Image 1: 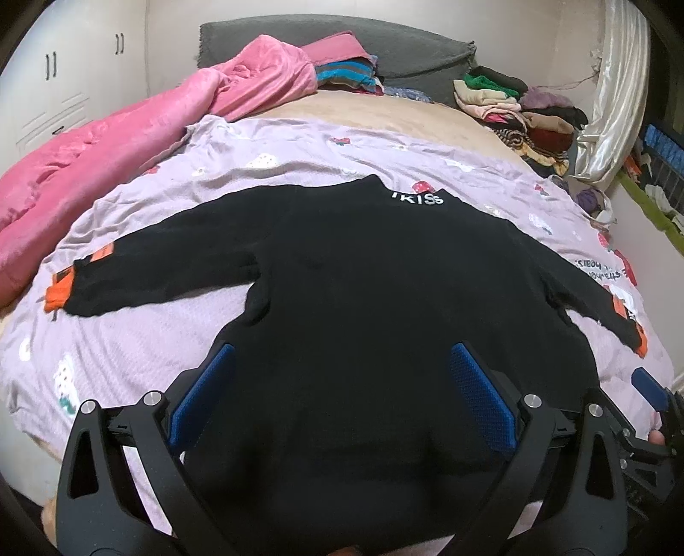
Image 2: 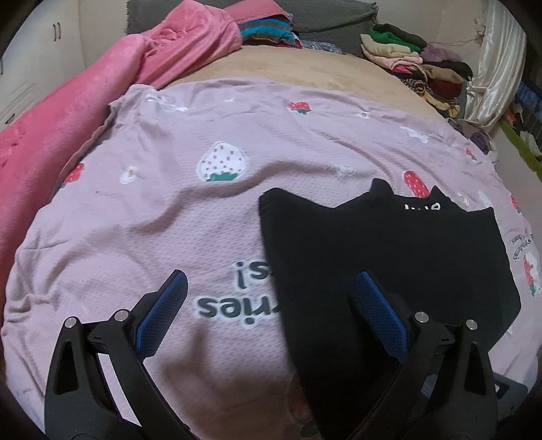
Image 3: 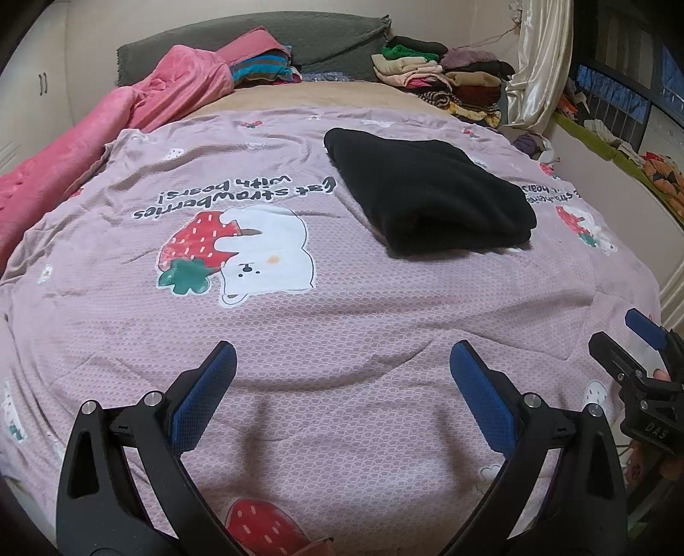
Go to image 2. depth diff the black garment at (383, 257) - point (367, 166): -99 mm
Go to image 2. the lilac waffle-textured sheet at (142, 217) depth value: 164 mm
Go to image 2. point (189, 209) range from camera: 189 mm
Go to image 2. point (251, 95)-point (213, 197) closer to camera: point (213, 197)
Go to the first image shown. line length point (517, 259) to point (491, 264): 59 mm
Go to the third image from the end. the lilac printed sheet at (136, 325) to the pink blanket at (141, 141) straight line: 464 mm
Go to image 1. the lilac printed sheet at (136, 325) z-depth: 197 mm
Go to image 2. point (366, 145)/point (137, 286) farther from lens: point (366, 145)
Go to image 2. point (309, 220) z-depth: 180 mm
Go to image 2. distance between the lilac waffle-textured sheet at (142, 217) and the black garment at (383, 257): 227 mm
